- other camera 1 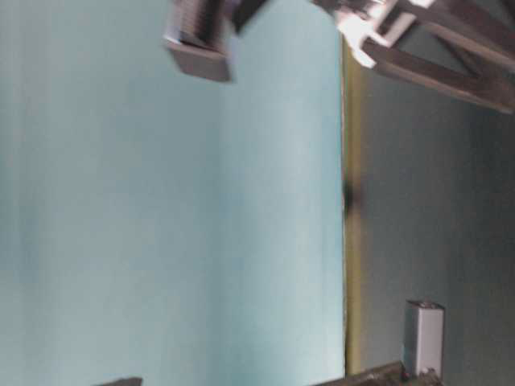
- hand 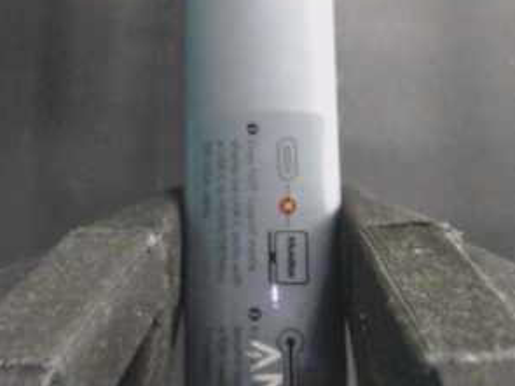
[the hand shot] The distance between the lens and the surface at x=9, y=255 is 8.3 inches.
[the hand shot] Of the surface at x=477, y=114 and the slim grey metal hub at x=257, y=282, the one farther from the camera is the surface at x=477, y=114.
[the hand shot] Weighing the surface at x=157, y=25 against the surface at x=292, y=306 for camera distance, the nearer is the surface at x=292, y=306.
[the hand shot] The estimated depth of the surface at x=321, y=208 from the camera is 5.6 inches.
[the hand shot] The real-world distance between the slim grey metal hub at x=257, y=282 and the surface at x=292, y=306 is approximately 0.2 inches.
